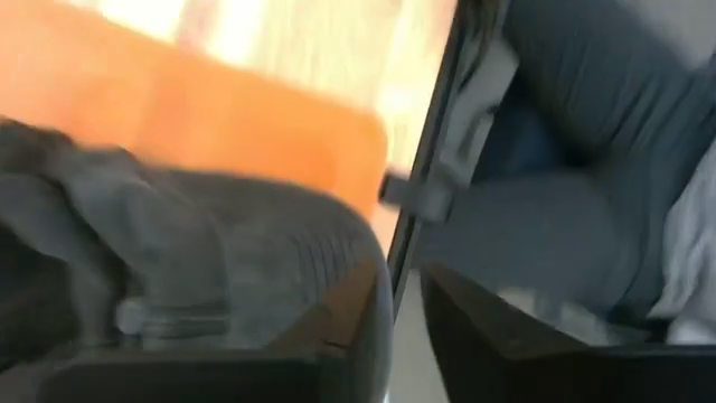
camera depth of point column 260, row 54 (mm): 248
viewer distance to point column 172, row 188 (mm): 194
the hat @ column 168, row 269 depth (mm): 180
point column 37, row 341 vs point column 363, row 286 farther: point column 37, row 341
